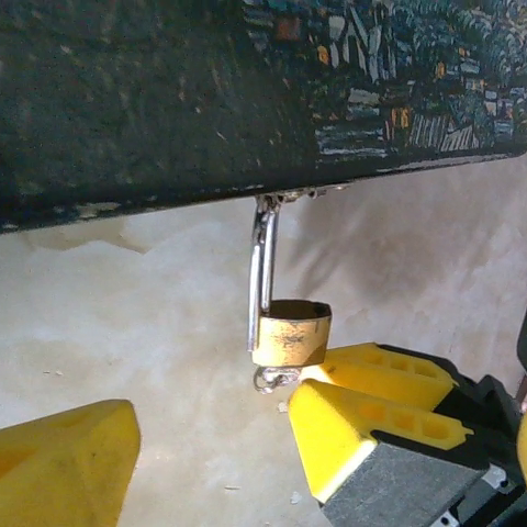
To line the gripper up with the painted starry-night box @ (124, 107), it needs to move 3.2 cm to the left.
